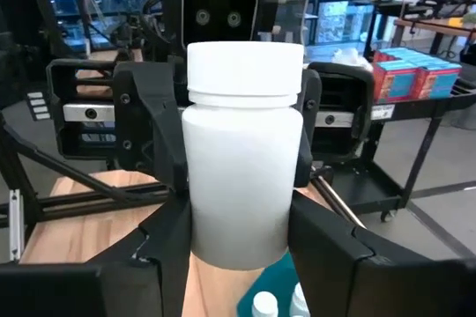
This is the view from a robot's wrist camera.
Query: The bottle at (241,122) length?
Result: ~70 mm
Query: width of the bottle at (241,122)?
Result: ~34 mm
